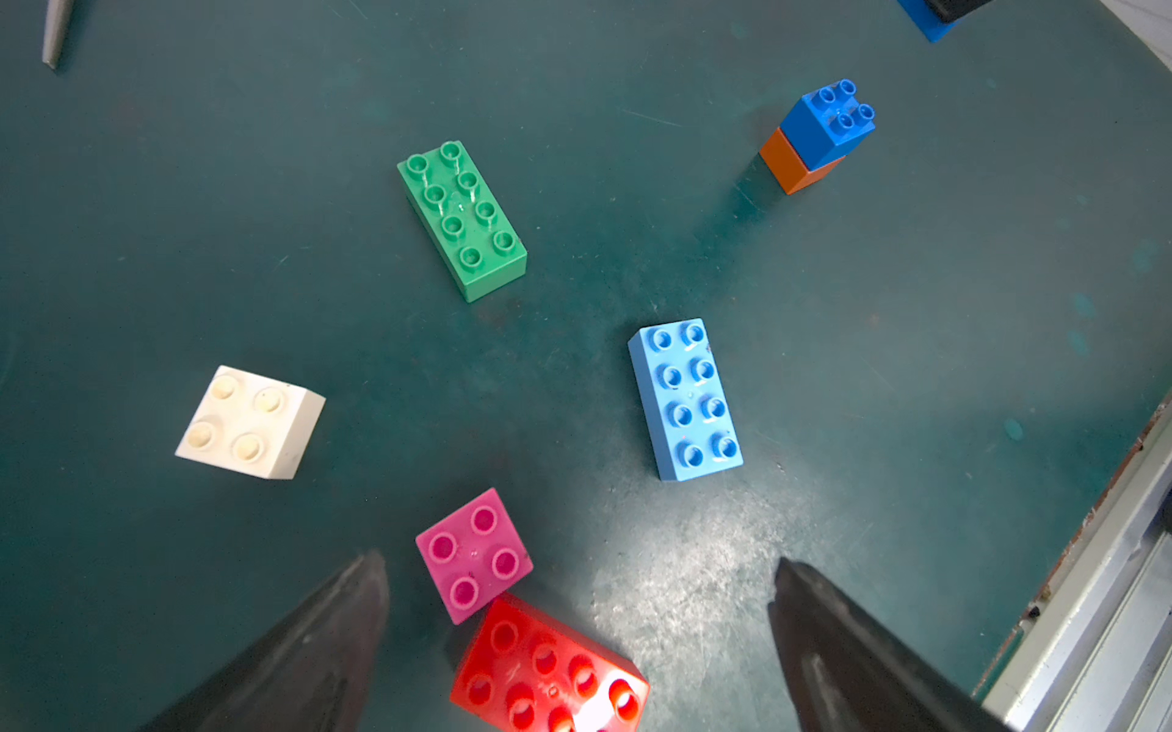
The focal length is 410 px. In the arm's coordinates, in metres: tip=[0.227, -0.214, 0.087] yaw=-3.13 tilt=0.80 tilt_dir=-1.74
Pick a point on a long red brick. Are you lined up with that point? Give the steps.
Long red brick: pixel (546, 671)
Where the gripper would land if lowered straight down: (548, 550)
Offset right in the image ≈ -0.002 m
Offset up in the image ≈ -0.033 m
Image right, in the arm's axes = (cos(yaw), sin(yaw)) = (cos(-3.13), sin(-3.13)) = (-1.000, -0.012)
Image up, in the arm's axes = (-sin(yaw), cos(yaw)) = (0.012, -1.000)
Move = offset right × image right + offset up × image up = -0.002 × (-1.000, -0.012) + (-0.033) × (0.012, -1.000) = (0.002, 0.033) m
Target = tip + move = (0.227, -0.214) + (0.002, 0.033) = (0.229, -0.181) m
Distance to move = √(0.002² + 0.033²) = 0.033 m
Lined up (within 0.02 m)? 0.033 ≥ 0.02, so no
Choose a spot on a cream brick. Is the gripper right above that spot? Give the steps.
Cream brick: pixel (251, 421)
Where the gripper would land if lowered straight down: (548, 550)
Offset right in the image ≈ -0.108 m
Offset up in the image ≈ 0.044 m
Image right, in the arm's axes = (cos(yaw), sin(yaw)) = (cos(-3.13), sin(-3.13)) = (-1.000, -0.012)
Image up, in the arm's axes = (-sin(yaw), cos(yaw)) = (0.012, -1.000)
Move = offset right × image right + offset up × image up = -0.108 × (-1.000, -0.012) + 0.044 × (0.012, -1.000) = (0.109, -0.043) m
Target = tip + move = (0.227, -0.214) + (0.109, -0.043) = (0.336, -0.257) m
Distance to move = √(0.109² + (-0.043)²) = 0.117 m
Lined up (within 0.02 m)? 0.117 ≥ 0.02, so no
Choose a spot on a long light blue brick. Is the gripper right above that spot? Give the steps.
Long light blue brick: pixel (685, 398)
Where the gripper would land if lowered straight down: (548, 550)
Offset right in the image ≈ 0.056 m
Offset up in the image ≈ 0.056 m
Image right, in the arm's axes = (cos(yaw), sin(yaw)) = (cos(-3.13), sin(-3.13)) = (-1.000, -0.012)
Image up, in the arm's axes = (-sin(yaw), cos(yaw)) = (0.012, -1.000)
Move = offset right × image right + offset up × image up = 0.056 × (-1.000, -0.012) + 0.056 × (0.012, -1.000) = (-0.055, -0.057) m
Target = tip + move = (0.227, -0.214) + (-0.055, -0.057) = (0.172, -0.271) m
Distance to move = √((-0.055)² + (-0.057)²) = 0.079 m
Lined up (within 0.02 m)? 0.079 ≥ 0.02, so no
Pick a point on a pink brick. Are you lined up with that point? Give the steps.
Pink brick: pixel (475, 554)
Where the gripper would land if lowered straight down: (548, 550)
Offset right in the image ≈ -0.028 m
Offset up in the image ≈ 0.001 m
Image right, in the arm's axes = (cos(yaw), sin(yaw)) = (cos(-3.13), sin(-3.13)) = (-1.000, -0.012)
Image up, in the arm's axes = (-sin(yaw), cos(yaw)) = (0.012, -1.000)
Move = offset right × image right + offset up × image up = -0.028 × (-1.000, -0.012) + 0.001 × (0.012, -1.000) = (0.028, -0.001) m
Target = tip + move = (0.227, -0.214) + (0.028, -0.001) = (0.255, -0.215) m
Distance to move = √(0.028² + (-0.001)²) = 0.028 m
Lined up (within 0.02 m)? 0.028 ≥ 0.02, so no
